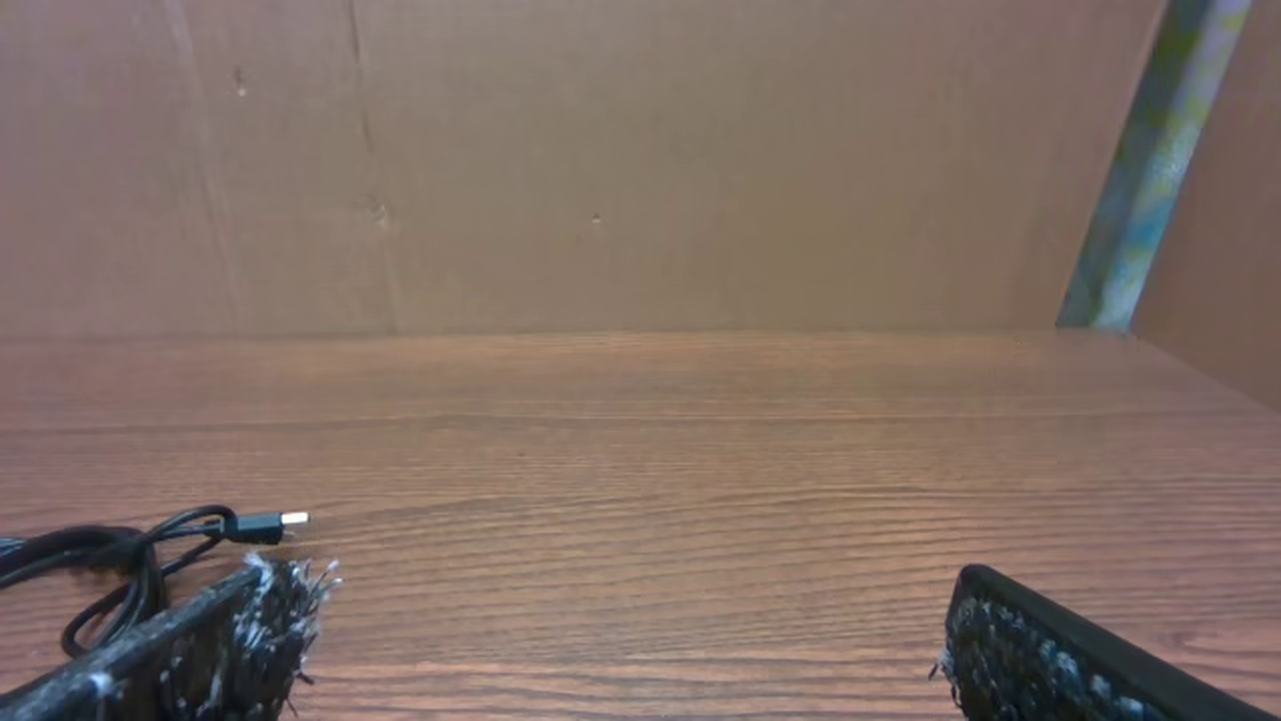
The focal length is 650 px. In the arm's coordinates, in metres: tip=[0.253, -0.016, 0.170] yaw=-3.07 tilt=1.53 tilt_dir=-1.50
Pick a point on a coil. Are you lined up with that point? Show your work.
Coil: at (137, 551)
Where the gripper would land if lowered vertically: below the image
Offset right in the image ~ -0.257 m
Offset up in the image ~ 0.183 m
Image right, in the arm's axes = (cos(yaw), sin(yaw)) = (cos(-3.07), sin(-3.07)) = (-0.997, -0.072)
Image up, in the arm's axes = (-sin(yaw), cos(yaw)) = (0.072, -0.997)
Move = offset right * image right + offset up * image up = -0.257 * (-0.997, -0.072) + 0.183 * (0.072, -0.997) = (0.269, -0.164) m
New position = tip + move = (0.253, -0.016) + (0.269, -0.164) = (0.522, -0.180) m
Length of the move = sqrt(0.269**2 + (-0.164)**2) = 0.315 m
Lined up (within 0.02 m)? 0.315 >= 0.02, so no
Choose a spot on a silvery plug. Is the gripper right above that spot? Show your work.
Silvery plug: at (271, 525)
Where the gripper would land if lowered vertically: below the image
Offset right in the image ~ -0.194 m
Offset up in the image ~ 0.199 m
Image right, in the arm's axes = (cos(yaw), sin(yaw)) = (cos(-3.07), sin(-3.07)) = (-0.997, -0.072)
Image up, in the arm's axes = (-sin(yaw), cos(yaw)) = (0.072, -0.997)
Move = offset right * image right + offset up * image up = -0.194 * (-0.997, -0.072) + 0.199 * (0.072, -0.997) = (0.208, -0.184) m
New position = tip + move = (0.253, -0.016) + (0.208, -0.184) = (0.461, -0.200) m
Length of the move = sqrt(0.208**2 + (-0.184)**2) = 0.278 m
Lined up (within 0.02 m)? 0.278 >= 0.02, so no
